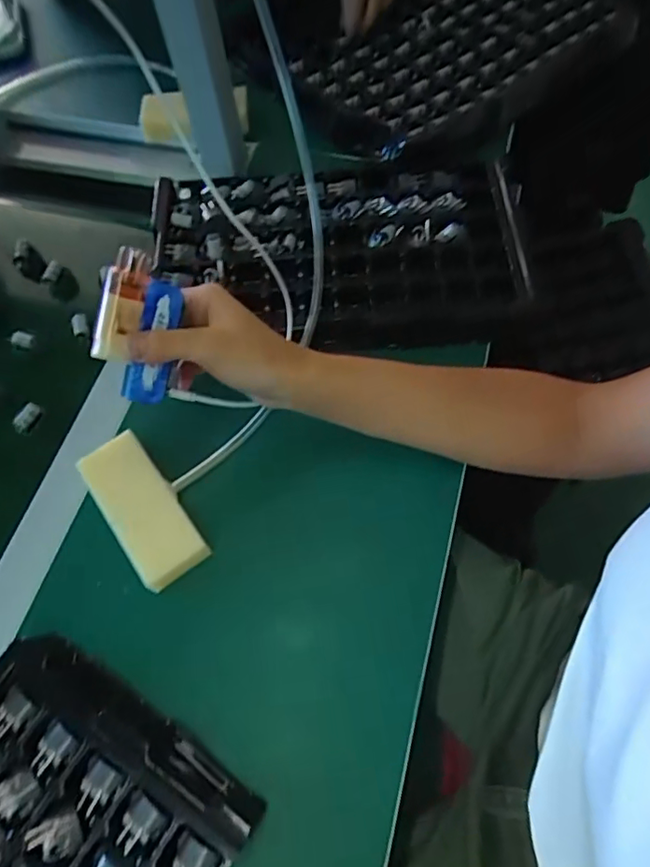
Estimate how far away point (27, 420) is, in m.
0.487
